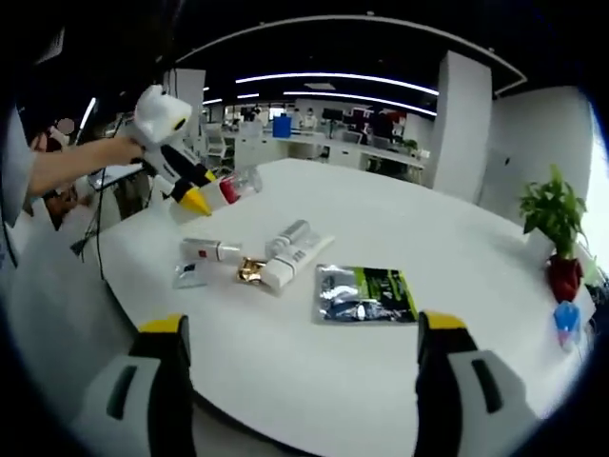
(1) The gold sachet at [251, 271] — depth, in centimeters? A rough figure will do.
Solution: around 31 centimeters
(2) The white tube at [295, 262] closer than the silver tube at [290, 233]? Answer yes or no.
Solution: yes
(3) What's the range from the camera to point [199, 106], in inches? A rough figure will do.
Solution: around 136 inches
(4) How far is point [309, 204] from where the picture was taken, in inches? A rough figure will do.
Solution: around 22 inches
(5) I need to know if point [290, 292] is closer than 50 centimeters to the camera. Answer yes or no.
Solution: yes
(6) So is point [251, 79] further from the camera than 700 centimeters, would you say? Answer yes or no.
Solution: no
